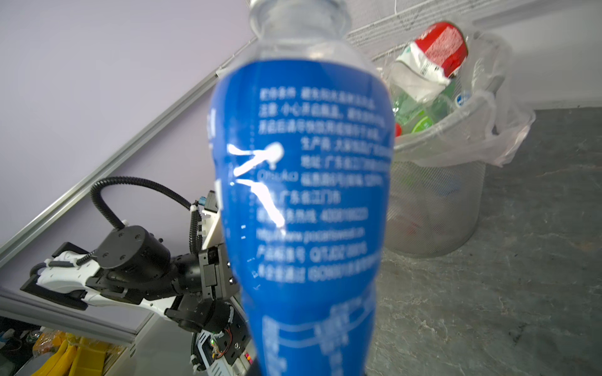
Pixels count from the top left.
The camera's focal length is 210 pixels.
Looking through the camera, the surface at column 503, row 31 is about 45.9cm away.
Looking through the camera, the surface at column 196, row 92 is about 67.3cm away.
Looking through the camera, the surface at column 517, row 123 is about 22.2cm away.
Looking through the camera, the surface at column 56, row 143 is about 51.1cm away.
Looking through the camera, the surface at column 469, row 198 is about 31.0cm away.
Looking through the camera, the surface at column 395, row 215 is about 32.5cm away.
